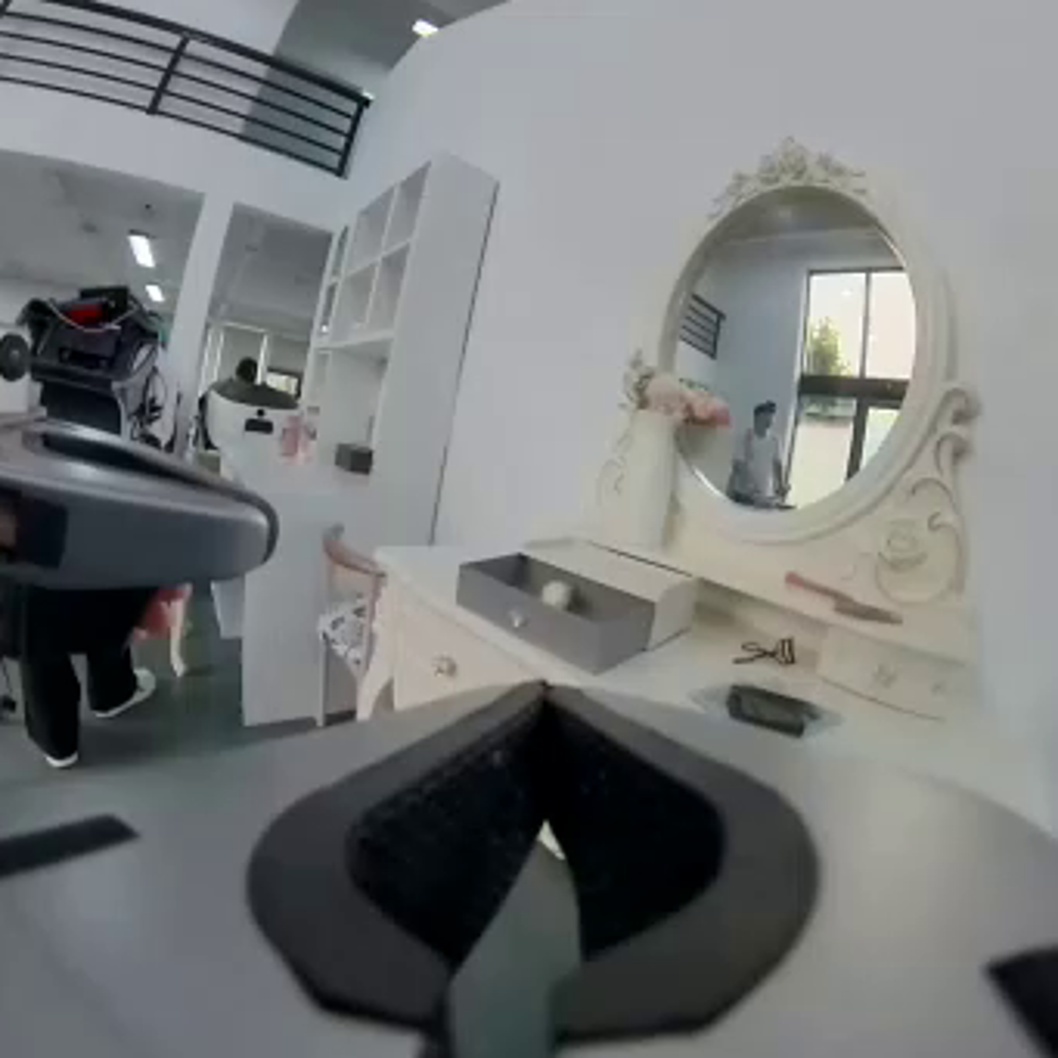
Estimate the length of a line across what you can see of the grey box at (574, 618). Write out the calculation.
Real span ≈ 24.6 cm
Edges: (461, 576), (644, 645)
Span in pixels = √((644 - 461)² + (645 - 576)²) = 196 px
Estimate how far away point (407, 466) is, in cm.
144.7
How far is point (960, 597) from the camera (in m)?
0.502
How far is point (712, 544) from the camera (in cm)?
79.1
